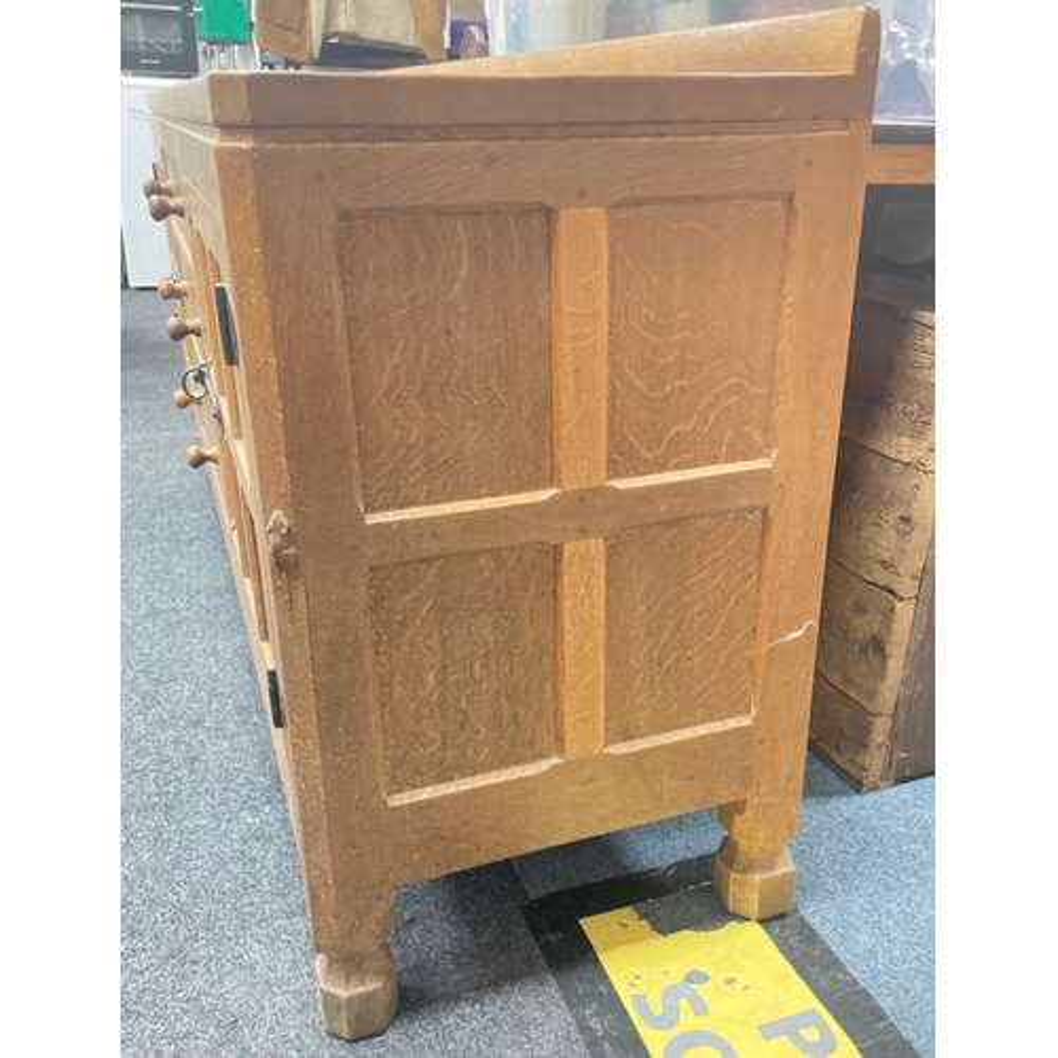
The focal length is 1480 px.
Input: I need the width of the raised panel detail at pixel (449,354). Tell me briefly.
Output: Probably around 0.18 metres.
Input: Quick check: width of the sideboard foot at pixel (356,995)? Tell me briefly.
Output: Around 0.09 metres across.
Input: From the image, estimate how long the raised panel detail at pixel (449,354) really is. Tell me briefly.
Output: I'd guess 0.26 metres.
